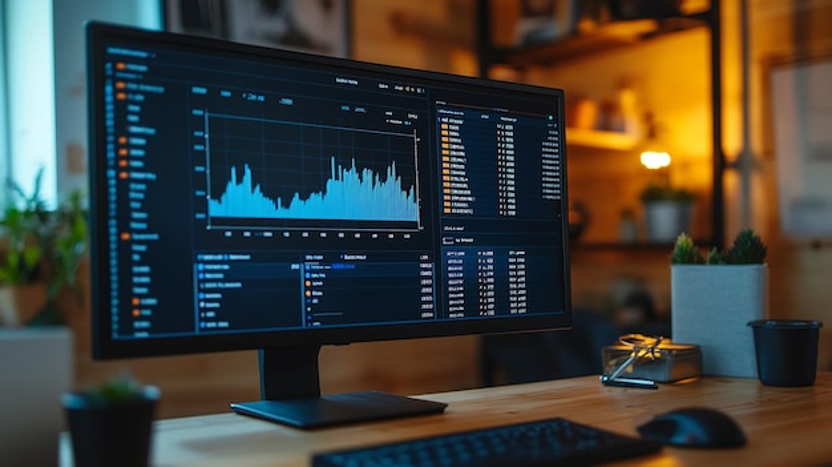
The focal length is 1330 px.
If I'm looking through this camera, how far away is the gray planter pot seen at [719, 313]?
1.83 meters
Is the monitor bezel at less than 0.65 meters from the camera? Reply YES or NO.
NO
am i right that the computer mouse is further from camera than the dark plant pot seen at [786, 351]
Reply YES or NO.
NO
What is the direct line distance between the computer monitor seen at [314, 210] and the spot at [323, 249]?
0.04 meters
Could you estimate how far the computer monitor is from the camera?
1.49 meters
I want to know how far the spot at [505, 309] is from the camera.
1.64 meters
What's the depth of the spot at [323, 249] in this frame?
1.49 meters
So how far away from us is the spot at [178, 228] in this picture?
1.39 meters
